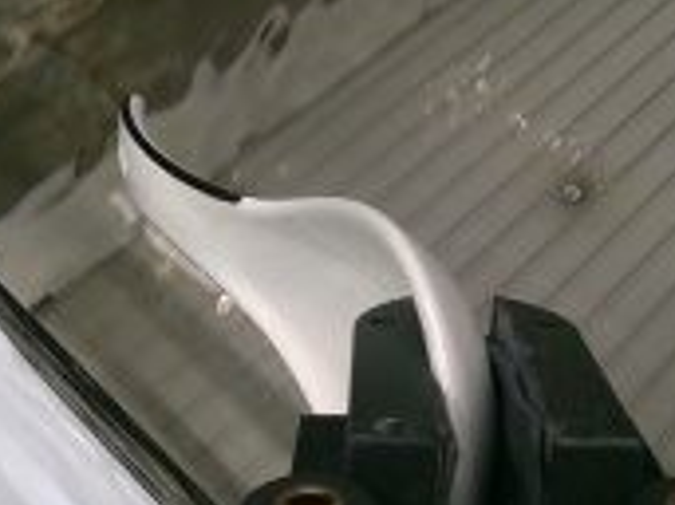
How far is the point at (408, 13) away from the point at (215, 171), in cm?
About 7.8 cm

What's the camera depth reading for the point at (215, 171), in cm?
About 23.5 cm

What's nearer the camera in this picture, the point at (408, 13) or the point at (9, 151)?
The point at (9, 151)

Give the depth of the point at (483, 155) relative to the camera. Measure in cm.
About 23.4 cm

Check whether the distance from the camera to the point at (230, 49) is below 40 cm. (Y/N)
Y

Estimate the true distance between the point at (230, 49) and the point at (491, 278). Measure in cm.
About 9.1 cm

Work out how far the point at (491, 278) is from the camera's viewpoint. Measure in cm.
About 21.2 cm

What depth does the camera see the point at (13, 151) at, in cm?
About 21.2 cm

